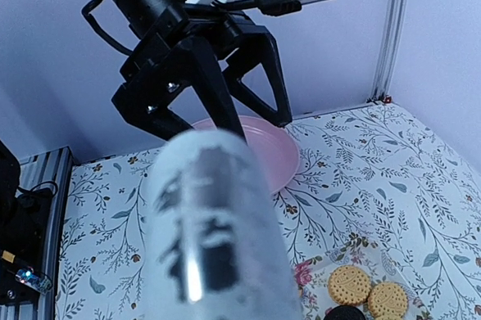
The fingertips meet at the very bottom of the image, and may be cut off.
What's the remaining forward stroke to the tan round cookie located at x=348, y=281 in inches? Format: JSON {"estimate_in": 4.6}
what's the side-to-side gap from the fingers to the floral tray located at x=361, y=253
Measure in inches. Format: JSON Positive means left. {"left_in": -6.6}
In this picture, the pink plate located at x=276, y=150 is left of the gripper or right? Format: JSON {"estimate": "right"}
Along the approach axis only, how far from the fingertips to the pink plate located at x=276, y=150 in inches? Format: JSON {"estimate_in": 13.3}
Is the brown cookie located at x=387, y=299 sitting left or right of the fingertips? Format: JSON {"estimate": "right"}
Does the tan round cookie located at x=348, y=281 appear on the left or right relative to the tool tip? Format: JSON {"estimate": "right"}
Distance of the brown cookie located at x=387, y=299 from the lens in inches? Format: JSON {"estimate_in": 9.2}
